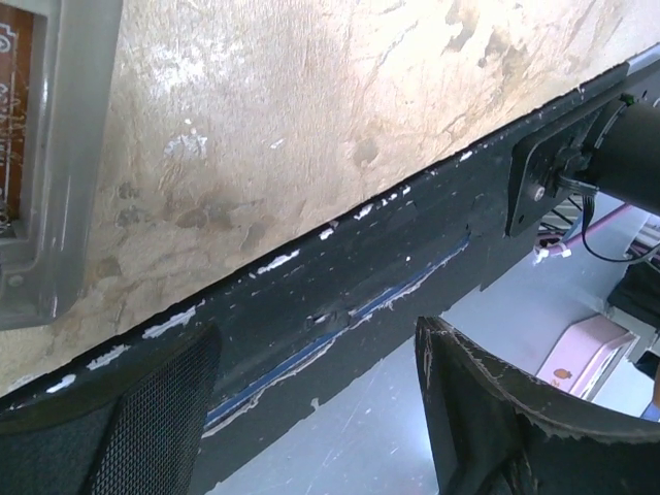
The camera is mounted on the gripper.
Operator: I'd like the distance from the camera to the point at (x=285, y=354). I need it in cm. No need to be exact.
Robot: Roughly 21 cm
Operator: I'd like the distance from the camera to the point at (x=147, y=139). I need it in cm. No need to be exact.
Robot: Roughly 12 cm
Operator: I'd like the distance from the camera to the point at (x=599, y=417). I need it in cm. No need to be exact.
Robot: Roughly 7 cm
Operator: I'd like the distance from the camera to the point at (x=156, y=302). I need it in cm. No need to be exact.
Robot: Roughly 15 cm
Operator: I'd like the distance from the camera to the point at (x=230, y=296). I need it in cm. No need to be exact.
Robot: Roughly 17 cm
